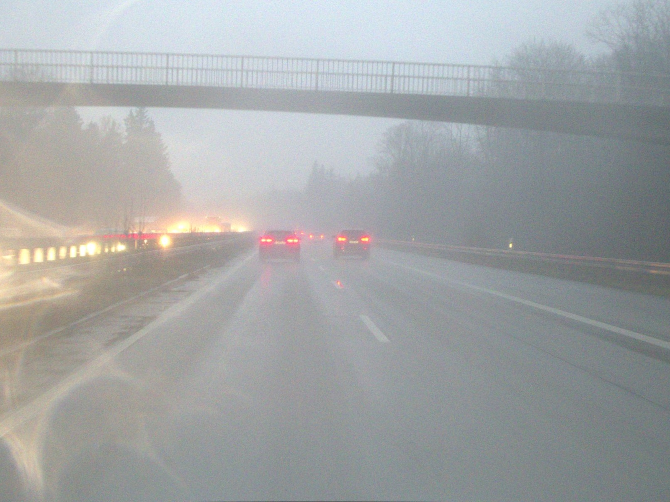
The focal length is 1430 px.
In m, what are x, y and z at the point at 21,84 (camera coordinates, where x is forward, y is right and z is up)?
(41.96, -9.21, 4.87)

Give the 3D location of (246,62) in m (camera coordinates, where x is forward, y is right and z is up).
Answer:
(42.09, -2.60, 5.50)

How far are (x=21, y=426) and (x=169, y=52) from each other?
105 ft

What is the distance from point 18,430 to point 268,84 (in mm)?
32133

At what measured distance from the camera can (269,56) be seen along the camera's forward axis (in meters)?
42.1

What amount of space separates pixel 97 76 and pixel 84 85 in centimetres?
48

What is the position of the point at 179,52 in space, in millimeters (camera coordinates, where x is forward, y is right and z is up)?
(42120, -4578, 5809)

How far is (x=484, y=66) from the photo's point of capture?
1663 inches

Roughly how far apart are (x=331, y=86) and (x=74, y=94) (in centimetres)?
771

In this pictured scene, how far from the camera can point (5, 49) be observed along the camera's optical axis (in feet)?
138

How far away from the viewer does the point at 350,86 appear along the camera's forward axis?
138ft

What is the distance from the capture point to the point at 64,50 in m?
42.0

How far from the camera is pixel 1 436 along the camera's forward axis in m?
10.5

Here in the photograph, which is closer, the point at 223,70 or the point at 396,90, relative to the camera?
the point at 396,90

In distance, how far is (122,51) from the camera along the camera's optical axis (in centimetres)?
4220

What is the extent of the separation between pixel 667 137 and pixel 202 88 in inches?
555

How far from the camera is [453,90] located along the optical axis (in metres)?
42.3

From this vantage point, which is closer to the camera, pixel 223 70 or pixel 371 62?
pixel 371 62

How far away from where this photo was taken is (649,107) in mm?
42345

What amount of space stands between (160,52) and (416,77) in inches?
298

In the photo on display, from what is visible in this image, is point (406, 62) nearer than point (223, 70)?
Yes
